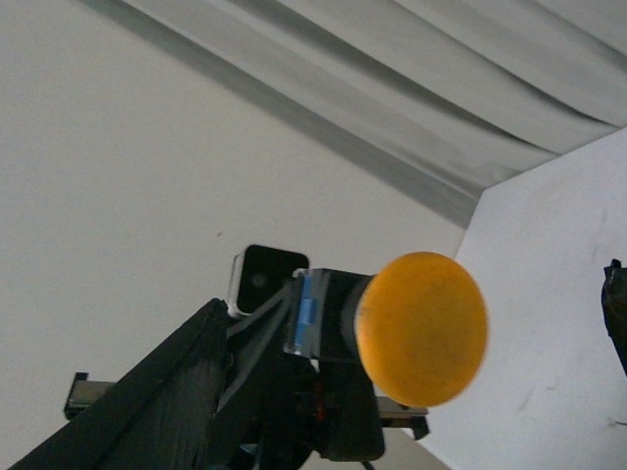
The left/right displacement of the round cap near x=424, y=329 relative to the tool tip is 0.8 centimeters to the right.
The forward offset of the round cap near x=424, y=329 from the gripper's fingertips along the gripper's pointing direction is 0.8 centimeters.
